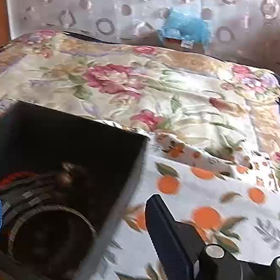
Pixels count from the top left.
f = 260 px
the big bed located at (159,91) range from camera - 97 cm
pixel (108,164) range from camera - 21 cm
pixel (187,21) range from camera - 176 cm
